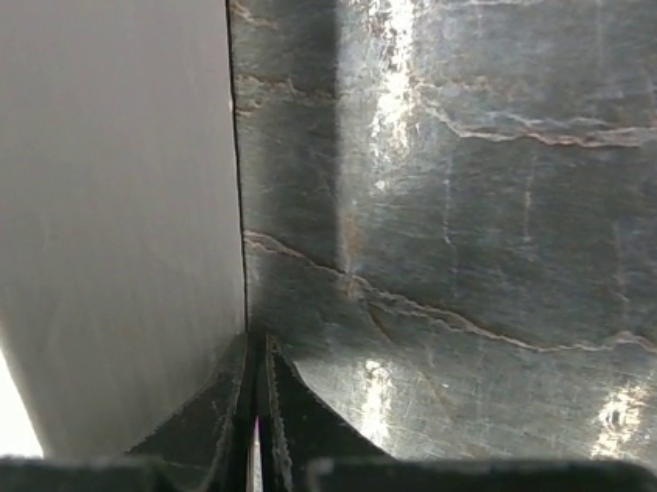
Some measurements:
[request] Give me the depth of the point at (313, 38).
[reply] Approx. 10.6 cm
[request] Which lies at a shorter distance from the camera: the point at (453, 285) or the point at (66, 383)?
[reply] The point at (66, 383)
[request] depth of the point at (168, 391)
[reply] Approx. 12.0 cm
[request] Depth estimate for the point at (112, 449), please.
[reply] Approx. 10.7 cm
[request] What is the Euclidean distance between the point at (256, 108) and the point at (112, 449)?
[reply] Approx. 7.0 cm
